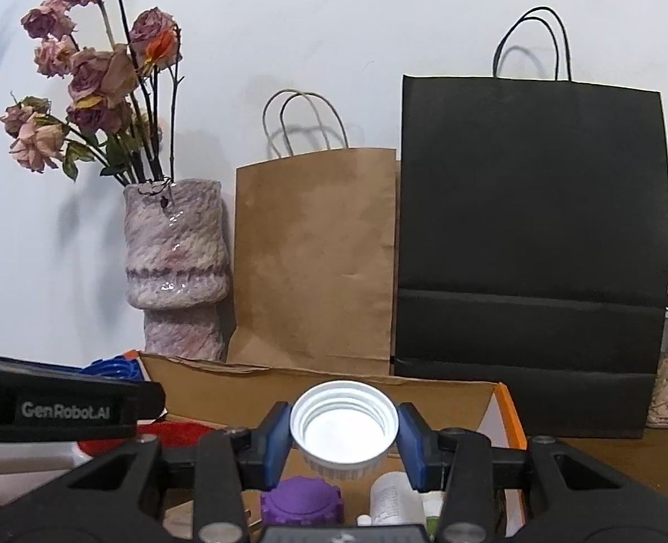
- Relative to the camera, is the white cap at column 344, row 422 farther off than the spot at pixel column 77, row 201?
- no
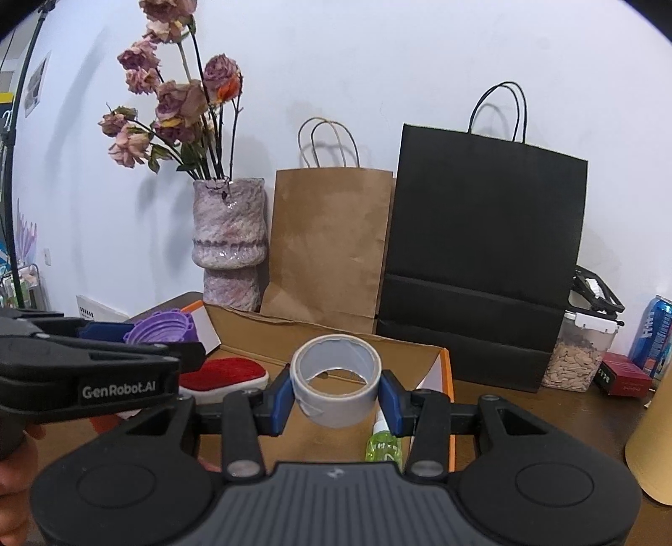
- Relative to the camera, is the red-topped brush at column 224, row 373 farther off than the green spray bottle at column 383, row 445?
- yes
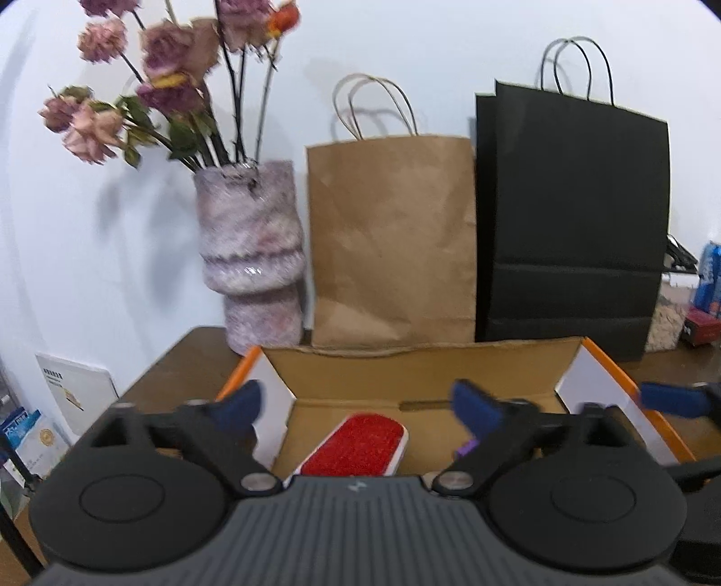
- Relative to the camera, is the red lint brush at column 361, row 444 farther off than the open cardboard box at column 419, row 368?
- no
